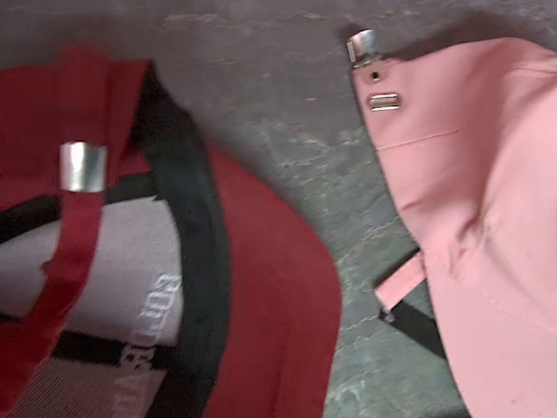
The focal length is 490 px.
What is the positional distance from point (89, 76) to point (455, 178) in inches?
8.32

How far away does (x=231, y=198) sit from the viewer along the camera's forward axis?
0.27 m

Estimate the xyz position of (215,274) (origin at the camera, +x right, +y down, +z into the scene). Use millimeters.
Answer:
(-32, 33, 274)

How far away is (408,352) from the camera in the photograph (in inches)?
12.40

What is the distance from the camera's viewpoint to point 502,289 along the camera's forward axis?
0.29 m

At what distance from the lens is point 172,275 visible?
285 millimetres

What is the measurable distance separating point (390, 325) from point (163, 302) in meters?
0.14

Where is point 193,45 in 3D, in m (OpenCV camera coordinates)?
(-0.052, -0.099, 0.327)

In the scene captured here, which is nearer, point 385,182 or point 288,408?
point 288,408

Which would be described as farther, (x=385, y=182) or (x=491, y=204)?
(x=385, y=182)

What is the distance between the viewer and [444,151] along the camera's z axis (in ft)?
1.04

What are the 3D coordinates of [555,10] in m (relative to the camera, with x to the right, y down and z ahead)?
(0.230, -0.153, 0.388)

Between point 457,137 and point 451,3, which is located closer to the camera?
point 457,137

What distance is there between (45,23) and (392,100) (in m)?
0.22

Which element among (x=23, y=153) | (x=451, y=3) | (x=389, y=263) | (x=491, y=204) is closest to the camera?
(x=23, y=153)

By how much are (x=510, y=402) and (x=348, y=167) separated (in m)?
0.17

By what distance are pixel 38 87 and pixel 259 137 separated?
134 millimetres

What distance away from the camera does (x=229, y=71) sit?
32.8cm

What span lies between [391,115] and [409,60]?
53 mm

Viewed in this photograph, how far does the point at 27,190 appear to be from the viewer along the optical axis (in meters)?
0.26

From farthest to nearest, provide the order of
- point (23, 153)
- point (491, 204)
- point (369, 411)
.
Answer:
point (369, 411)
point (491, 204)
point (23, 153)

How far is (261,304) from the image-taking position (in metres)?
0.28

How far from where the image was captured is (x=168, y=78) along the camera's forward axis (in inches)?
12.60
